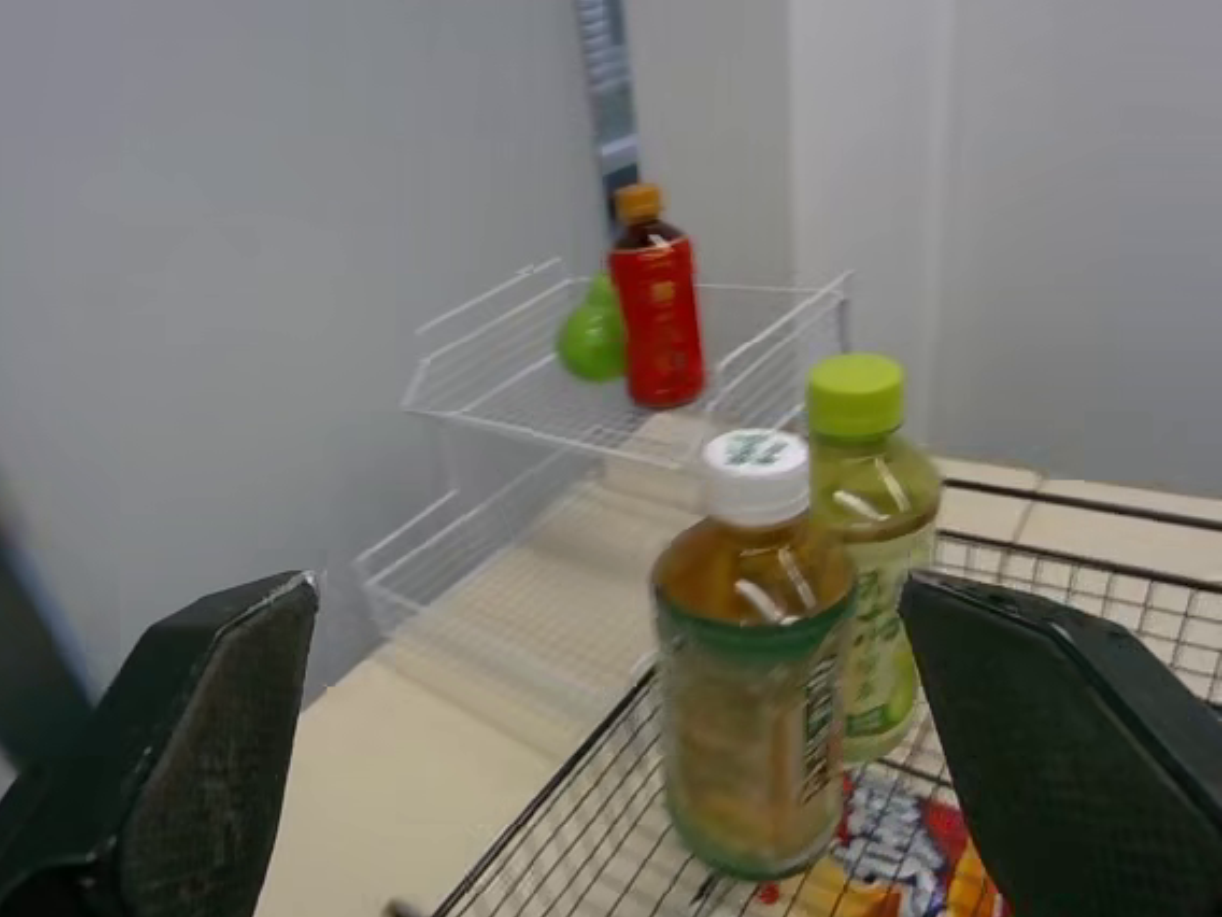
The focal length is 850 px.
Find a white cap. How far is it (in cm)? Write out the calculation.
Position in the image: (756, 470)
Edge pixels: (704, 477), (807, 477)
Apparent size = 807 − 704 = 103 px
Physical size ≈ 2.8 cm
Distance from the camera = focal length × physical size / apparent size = 850 × 2.8 / 103 = 23.1 cm
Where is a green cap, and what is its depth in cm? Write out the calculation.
Position in the image: (857, 386)
Edge pixels: (807, 396), (902, 396)
Apparent size = 902 − 807 = 95 px
Physical size ≈ 2.9 cm
Distance from the camera = focal length × physical size / apparent size = 850 × 2.9 / 95 = 25.9 cm
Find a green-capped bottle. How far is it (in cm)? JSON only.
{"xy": [874, 487], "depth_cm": 27.7}
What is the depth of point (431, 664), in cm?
66.1
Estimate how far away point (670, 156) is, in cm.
98.3
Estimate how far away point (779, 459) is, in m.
0.231
